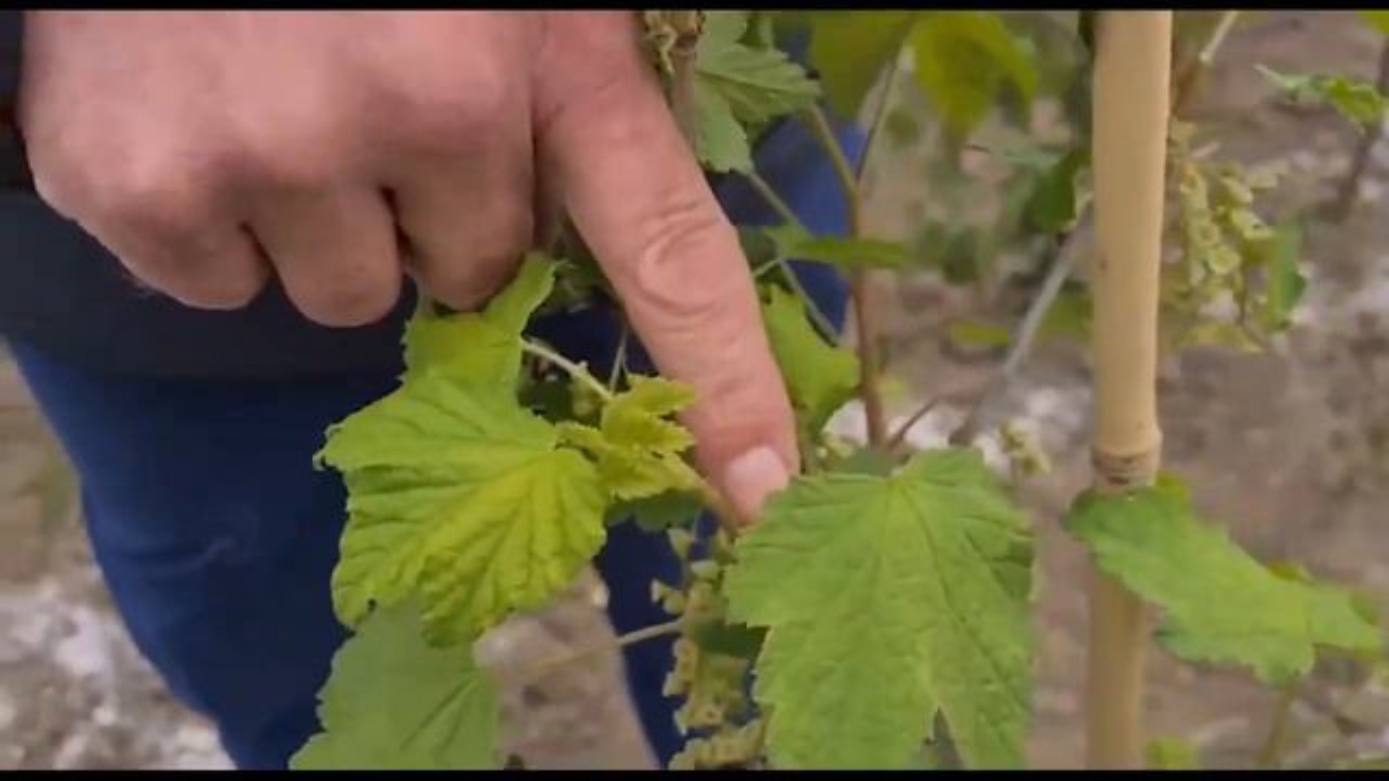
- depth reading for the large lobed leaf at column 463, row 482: 66 cm
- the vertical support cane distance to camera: 68 cm
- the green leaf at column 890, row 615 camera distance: 65 cm
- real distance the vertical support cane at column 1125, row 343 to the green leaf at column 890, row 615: 8 cm
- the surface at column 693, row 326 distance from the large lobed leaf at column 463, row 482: 5 cm
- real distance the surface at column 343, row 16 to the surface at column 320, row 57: 1 cm
